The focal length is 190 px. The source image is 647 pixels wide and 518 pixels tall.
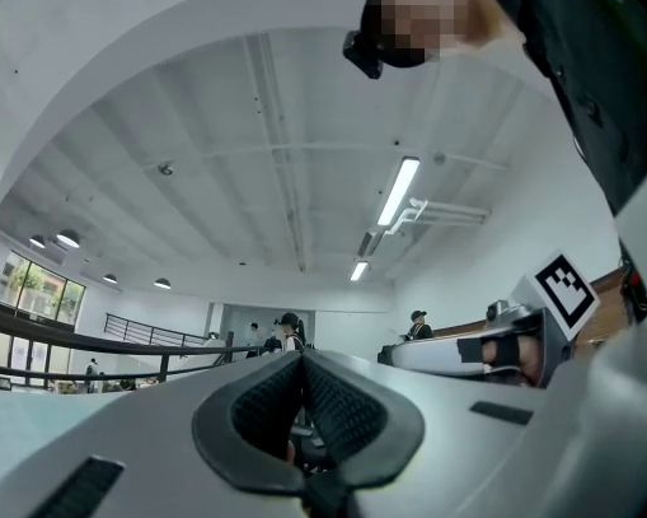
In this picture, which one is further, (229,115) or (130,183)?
(130,183)

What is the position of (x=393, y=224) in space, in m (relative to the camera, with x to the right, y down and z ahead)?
(1.112, -0.542, 2.963)

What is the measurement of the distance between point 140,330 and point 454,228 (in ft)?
31.419

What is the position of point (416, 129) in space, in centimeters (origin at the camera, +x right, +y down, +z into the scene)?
(118.6, -160.0, 203.6)

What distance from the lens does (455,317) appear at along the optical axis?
3412mm

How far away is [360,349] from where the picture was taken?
5.441 meters

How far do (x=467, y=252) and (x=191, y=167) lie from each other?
5.154m

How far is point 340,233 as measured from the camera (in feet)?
13.958

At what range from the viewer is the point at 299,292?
19.447 ft

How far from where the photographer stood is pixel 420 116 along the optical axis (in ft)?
6.162

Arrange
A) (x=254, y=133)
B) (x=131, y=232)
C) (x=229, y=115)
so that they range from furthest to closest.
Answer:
(x=131, y=232), (x=254, y=133), (x=229, y=115)

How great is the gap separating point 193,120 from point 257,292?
492.3 cm

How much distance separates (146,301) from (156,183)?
4845mm

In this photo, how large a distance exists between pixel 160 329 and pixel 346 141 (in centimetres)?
731.1

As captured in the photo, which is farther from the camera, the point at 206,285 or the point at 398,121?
the point at 206,285

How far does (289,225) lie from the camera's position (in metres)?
3.863

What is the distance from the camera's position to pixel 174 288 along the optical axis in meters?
5.402

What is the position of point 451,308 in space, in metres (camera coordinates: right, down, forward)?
(2.655, 1.001, 3.556)

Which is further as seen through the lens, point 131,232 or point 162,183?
point 131,232

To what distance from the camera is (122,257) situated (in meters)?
4.822

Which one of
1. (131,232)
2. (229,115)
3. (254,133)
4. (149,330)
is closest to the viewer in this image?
(229,115)

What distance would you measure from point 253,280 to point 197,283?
1.992 meters

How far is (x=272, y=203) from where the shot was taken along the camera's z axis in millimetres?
3541
